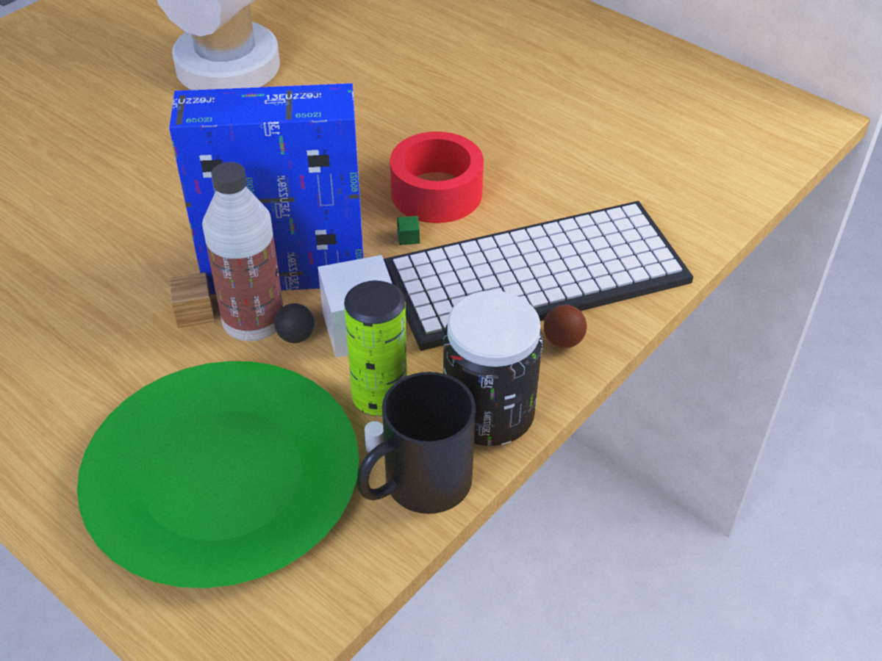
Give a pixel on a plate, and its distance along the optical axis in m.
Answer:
(217, 474), 0.978 m

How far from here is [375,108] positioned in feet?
4.486

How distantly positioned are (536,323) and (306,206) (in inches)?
10.67

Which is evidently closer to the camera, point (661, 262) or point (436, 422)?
point (436, 422)

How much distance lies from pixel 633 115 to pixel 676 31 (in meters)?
0.199

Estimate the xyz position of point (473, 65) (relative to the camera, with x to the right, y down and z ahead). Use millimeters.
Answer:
(43, -347, 1433)

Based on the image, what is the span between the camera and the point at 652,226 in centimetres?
119.6

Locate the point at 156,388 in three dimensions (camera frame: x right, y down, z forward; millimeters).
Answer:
(-268, 54, 1033)

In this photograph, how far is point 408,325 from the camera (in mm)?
1111

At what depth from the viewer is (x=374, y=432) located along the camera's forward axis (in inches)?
38.64

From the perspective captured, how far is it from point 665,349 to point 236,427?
1022mm

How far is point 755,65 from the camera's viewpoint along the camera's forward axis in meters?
1.427

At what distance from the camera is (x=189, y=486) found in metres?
0.969

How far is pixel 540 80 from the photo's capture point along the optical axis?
1.411 meters

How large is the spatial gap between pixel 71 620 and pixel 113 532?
1.112 meters

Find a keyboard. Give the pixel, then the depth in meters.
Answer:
[540,267], 1.146 meters

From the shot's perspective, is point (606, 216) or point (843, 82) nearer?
point (606, 216)

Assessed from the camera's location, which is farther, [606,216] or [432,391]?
[606,216]

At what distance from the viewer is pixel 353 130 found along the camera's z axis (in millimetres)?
1003
